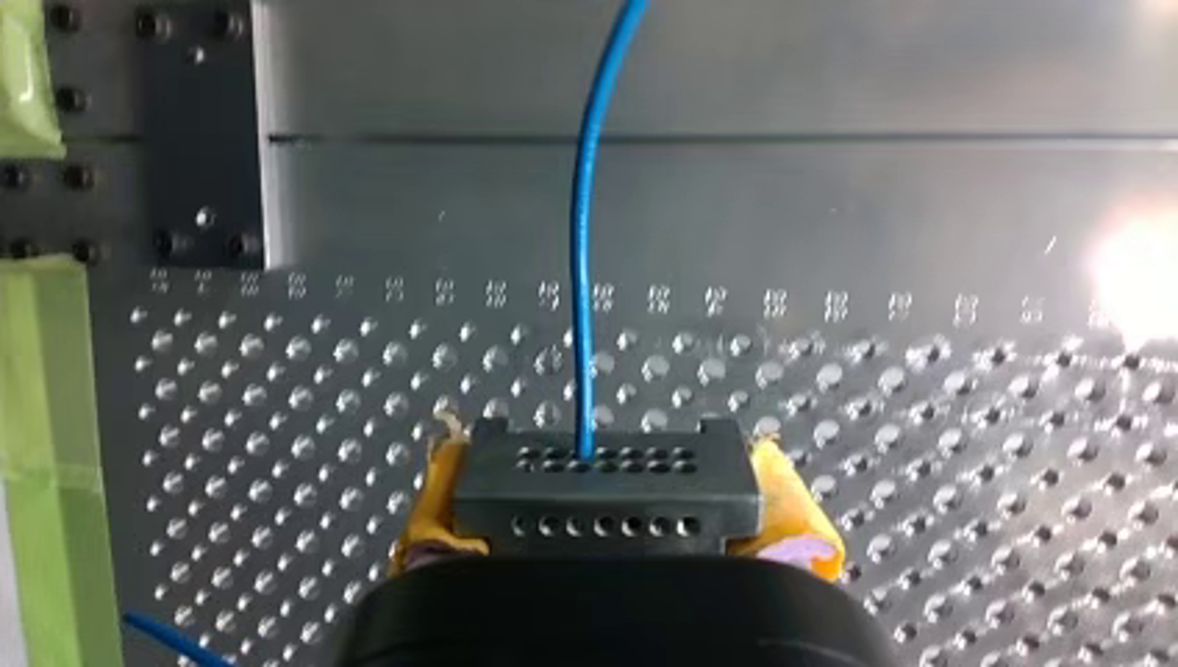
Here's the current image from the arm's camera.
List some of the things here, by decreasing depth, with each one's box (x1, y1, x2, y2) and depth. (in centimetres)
- green tape: [0, 258, 122, 667], 36.1 cm
- green tape: [0, 0, 64, 158], 33.2 cm
- black metal plate: [133, 0, 264, 270], 31.0 cm

